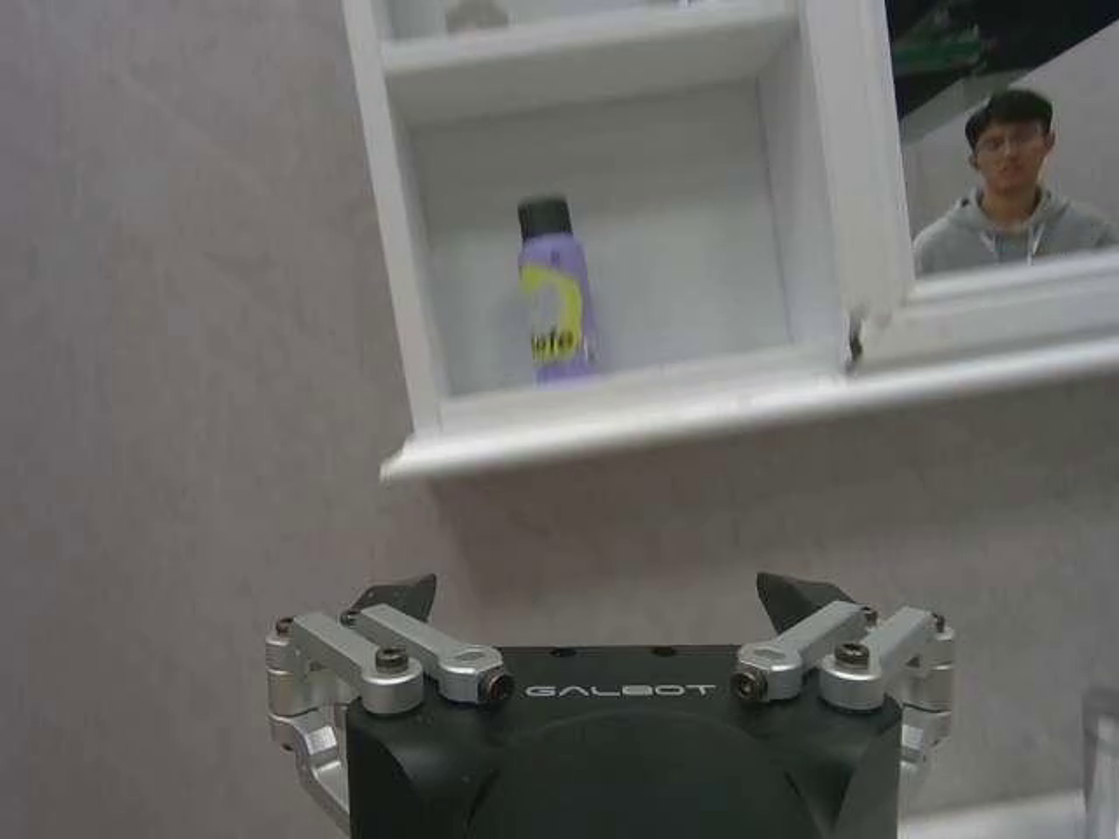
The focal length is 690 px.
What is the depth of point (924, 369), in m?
0.432
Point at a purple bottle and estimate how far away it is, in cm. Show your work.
Position in the image: (553, 261)
Endpoints: (543, 199), (568, 379)
Size in the image = sqrt((568 - 543)^2 + (379 - 199)^2) = 182 px
Physical size: about 11.8 cm
Distance from the camera = focal length * physical size / size in the image = 690 * 11.8 / 182 = 44.7 cm
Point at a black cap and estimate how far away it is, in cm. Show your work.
Position in the image: (542, 217)
Endpoints: (519, 221), (569, 212)
Size in the image = sqrt((569 - 519)^2 + (221 - 212)^2) = 51 px
Physical size: about 3.3 cm
Distance from the camera = focal length * physical size / size in the image = 690 * 3.3 / 51 = 44.6 cm
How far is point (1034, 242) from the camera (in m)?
0.473
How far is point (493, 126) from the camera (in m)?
0.516
